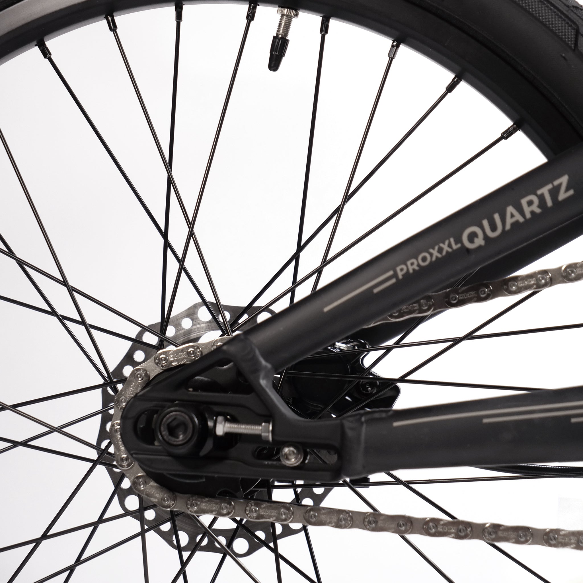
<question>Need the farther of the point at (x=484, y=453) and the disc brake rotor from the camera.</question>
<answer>the disc brake rotor</answer>
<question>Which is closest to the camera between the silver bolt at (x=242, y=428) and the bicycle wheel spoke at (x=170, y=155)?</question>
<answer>the silver bolt</answer>
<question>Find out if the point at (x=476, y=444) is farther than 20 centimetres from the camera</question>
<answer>yes</answer>
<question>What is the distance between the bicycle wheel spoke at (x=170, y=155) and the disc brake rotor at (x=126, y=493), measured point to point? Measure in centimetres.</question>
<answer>around 17 centimetres</answer>
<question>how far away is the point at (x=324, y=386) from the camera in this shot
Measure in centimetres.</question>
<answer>around 46 centimetres</answer>
